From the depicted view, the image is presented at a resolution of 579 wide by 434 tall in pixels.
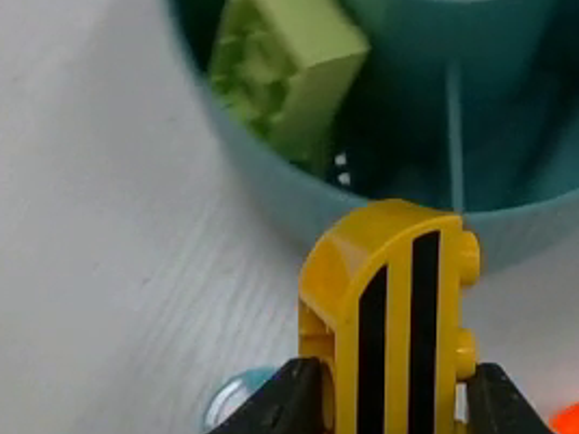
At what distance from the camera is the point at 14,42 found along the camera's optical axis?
33.1 centimetres

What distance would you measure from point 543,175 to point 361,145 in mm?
60

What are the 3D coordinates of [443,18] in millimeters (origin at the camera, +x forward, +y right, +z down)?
(195, 36, -45)

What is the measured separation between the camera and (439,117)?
0.778ft

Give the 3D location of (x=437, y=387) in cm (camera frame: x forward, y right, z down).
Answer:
(12.7, 2.3, 2.6)

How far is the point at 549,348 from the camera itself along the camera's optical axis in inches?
10.96

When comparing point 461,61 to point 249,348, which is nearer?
point 461,61

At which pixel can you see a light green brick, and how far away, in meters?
(286,57), 0.214 meters

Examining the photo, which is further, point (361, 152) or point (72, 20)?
point (72, 20)

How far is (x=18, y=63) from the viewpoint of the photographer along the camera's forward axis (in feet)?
1.078

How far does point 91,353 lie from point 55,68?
10.6 centimetres

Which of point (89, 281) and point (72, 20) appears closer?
point (89, 281)

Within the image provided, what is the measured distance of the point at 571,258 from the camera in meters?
0.288

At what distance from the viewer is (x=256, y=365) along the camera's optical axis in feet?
0.937

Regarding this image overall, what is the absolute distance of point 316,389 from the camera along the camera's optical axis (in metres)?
0.135

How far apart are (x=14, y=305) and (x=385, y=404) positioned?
20.3 centimetres

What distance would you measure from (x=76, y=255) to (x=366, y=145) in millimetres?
107

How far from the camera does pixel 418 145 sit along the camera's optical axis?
0.851 ft
